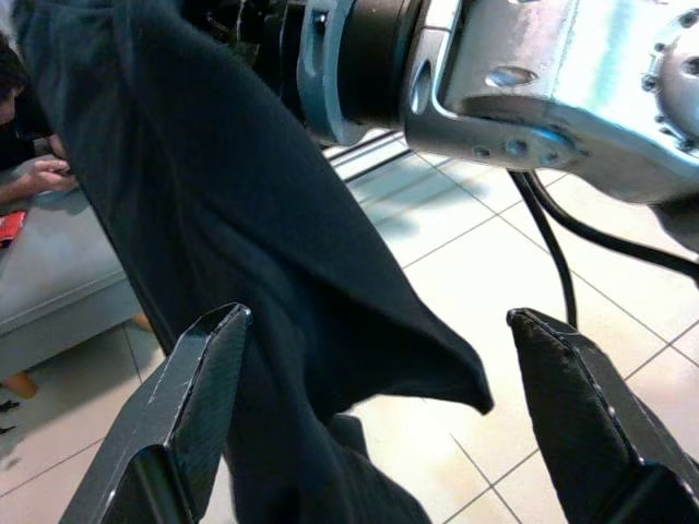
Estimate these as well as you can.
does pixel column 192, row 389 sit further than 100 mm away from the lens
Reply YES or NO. NO.
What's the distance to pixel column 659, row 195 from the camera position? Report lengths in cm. 14.3 cm.
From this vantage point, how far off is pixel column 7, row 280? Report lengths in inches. 33.7 in.
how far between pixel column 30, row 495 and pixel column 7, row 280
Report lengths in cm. 43.2 cm.
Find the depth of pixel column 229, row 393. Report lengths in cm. 9.4 cm.
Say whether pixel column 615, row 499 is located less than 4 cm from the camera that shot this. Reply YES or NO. NO.
